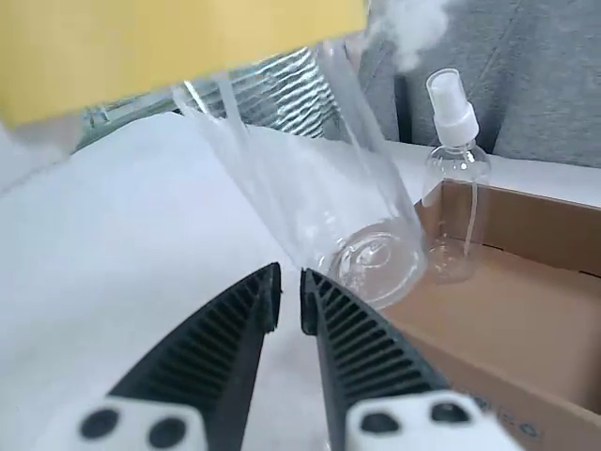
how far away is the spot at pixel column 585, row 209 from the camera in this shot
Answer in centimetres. 26.6 cm
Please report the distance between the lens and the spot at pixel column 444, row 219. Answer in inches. 12.1 in
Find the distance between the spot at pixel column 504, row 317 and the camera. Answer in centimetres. 28.0 cm
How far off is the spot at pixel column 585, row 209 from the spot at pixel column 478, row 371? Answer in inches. 5.7 in
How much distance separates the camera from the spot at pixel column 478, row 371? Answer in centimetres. 18.9 cm
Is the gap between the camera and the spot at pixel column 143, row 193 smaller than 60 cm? yes
